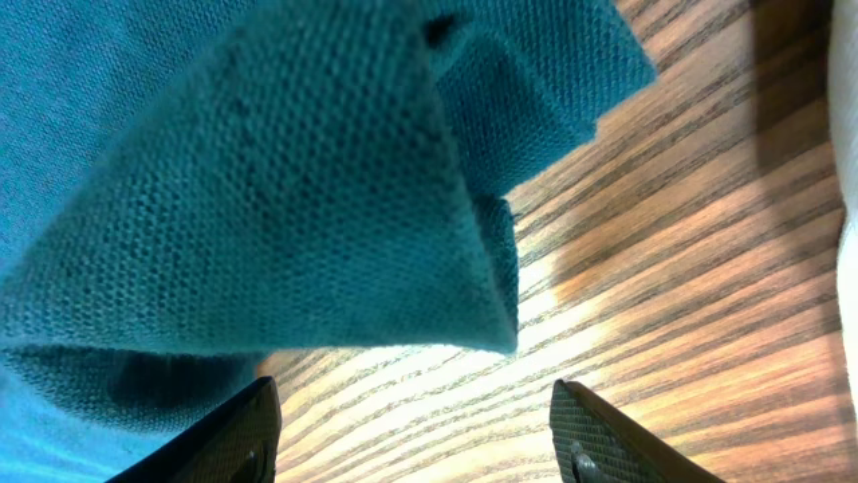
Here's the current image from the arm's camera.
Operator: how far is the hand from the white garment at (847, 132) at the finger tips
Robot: About 9 cm.
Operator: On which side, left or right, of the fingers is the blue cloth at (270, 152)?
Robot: Left.
